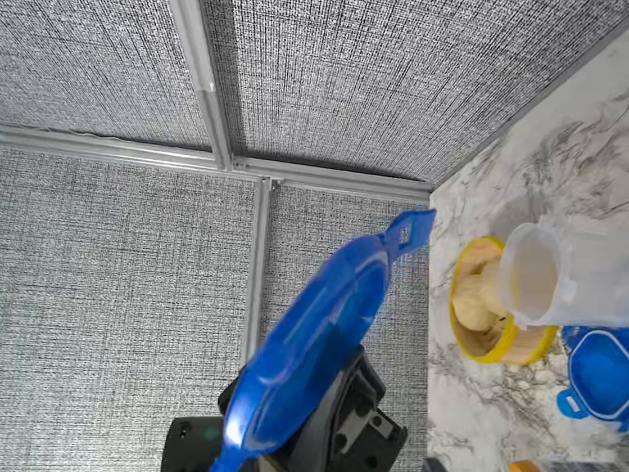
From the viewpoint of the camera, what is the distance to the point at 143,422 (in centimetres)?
76.7

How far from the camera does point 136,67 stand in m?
0.597

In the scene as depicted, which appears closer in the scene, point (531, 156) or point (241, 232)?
point (531, 156)

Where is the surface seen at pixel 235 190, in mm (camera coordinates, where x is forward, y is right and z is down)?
(890, -177, -93)

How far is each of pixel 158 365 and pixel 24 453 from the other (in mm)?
270

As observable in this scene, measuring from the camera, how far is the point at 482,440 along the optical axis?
56.8 cm

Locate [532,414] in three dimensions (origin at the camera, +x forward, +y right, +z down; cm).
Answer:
(46.4, 28.9, 22.1)

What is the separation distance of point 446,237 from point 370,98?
0.327m

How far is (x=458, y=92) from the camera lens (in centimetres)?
58.0

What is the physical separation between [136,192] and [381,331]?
0.618 meters

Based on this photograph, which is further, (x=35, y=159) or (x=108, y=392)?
(x=35, y=159)

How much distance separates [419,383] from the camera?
85.0cm

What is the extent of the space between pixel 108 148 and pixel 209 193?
0.209 metres

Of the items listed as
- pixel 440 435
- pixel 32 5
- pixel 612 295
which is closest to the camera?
pixel 612 295

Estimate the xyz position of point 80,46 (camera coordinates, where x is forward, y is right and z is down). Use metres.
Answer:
(0.559, -0.316, -0.238)

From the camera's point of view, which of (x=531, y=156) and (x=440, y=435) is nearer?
(x=531, y=156)

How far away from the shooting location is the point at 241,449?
13.3 centimetres

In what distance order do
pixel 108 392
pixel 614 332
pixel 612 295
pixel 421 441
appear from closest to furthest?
pixel 612 295, pixel 614 332, pixel 108 392, pixel 421 441

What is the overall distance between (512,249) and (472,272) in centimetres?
25.0

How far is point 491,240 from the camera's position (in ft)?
1.656

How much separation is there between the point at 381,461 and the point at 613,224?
366 millimetres

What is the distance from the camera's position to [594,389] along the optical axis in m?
0.373

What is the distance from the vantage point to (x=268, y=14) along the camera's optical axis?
0.484m
